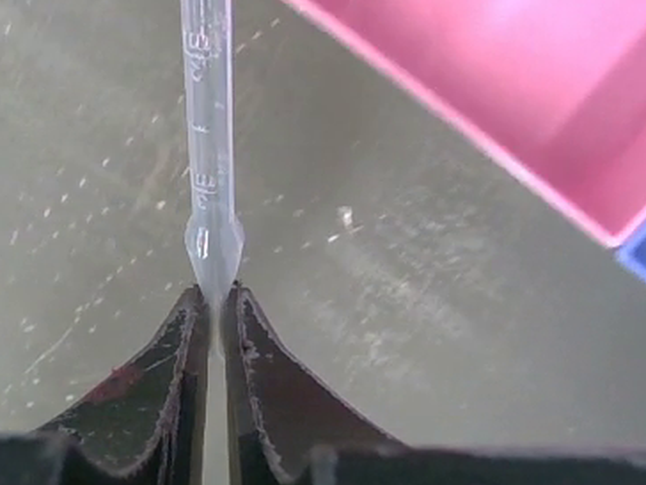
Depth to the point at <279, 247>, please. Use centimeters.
30.3 centimeters
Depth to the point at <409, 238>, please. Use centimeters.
29.7 centimeters
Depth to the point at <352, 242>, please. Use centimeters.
30.0 centimeters
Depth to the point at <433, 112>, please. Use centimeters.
28.2 centimeters
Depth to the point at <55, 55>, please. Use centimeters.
28.6 centimeters
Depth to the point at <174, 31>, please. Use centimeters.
28.0 centimeters
